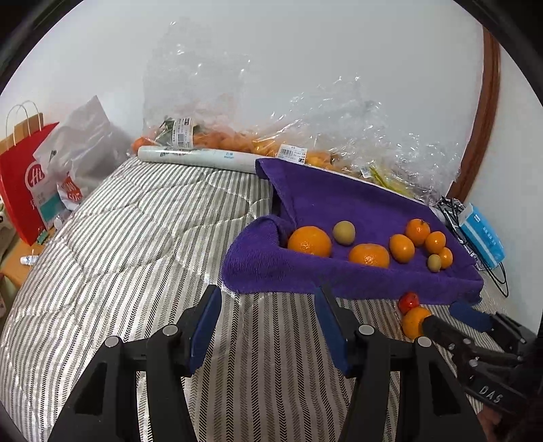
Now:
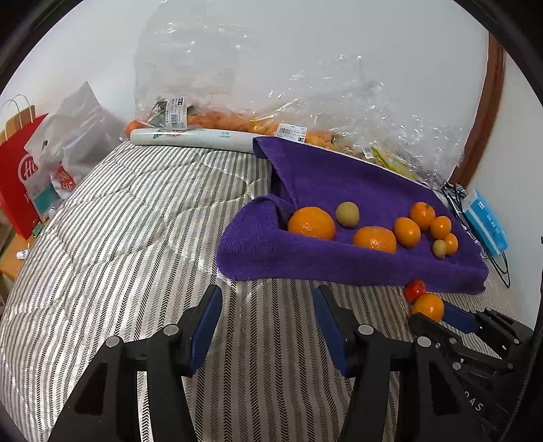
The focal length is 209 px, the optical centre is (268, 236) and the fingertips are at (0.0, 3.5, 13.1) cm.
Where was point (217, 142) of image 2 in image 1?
[221, 162]
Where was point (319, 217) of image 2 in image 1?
[316, 235]
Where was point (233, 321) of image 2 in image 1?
[236, 330]
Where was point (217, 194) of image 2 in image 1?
[222, 213]
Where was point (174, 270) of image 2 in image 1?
[182, 283]
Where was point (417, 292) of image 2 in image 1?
[410, 304]
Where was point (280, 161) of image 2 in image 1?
[281, 182]
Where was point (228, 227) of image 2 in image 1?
[232, 244]
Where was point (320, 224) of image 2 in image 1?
[317, 242]
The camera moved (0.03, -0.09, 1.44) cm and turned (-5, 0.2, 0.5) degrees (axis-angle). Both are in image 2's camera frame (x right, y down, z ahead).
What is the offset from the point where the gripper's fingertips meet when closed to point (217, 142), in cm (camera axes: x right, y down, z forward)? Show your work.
Same point in image 1: (221, 162)
Lens distortion: small
With the camera's turn undone = (221, 162) rotated by (5, -0.2, -0.5) degrees = (218, 141)
Shift in x = 218 - 217 = 1 px, too small to triangulate
Estimated depth ~ 29.5 cm
Right of the camera ~ -7.9 cm
Down from the camera ~ -14.5 cm
Offset = (right, down, depth) - fingertips = (-7.9, -14.5, 29.5) - (0.0, 3.5, 13.1) = (-7.9, -18.0, 16.4) cm
Would closing now pinch that exact spot? no
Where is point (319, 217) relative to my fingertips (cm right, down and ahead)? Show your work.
Same point in image 1: (316, 235)
Lens distortion: small
With the camera's turn undone = (316, 235) rotated by (5, -0.2, -0.5) degrees = (315, 216)
Shift in x = 315 - 319 = -4 px, too small to triangulate
Estimated depth ~ 16.8 cm
Right of the camera = (x - centre x) * depth / focal length = (319 - 268) * 16.8 / 209 = 4.1 cm
Down from the camera = (y - centre y) * depth / focal length = (217 - 236) * 16.8 / 209 = -1.5 cm
Offset = (right, down, depth) - fingertips = (4.1, -1.5, 16.8) - (0.0, 3.5, 13.1) = (4.1, -5.0, 3.7) cm
Would closing now pinch that exact spot? no
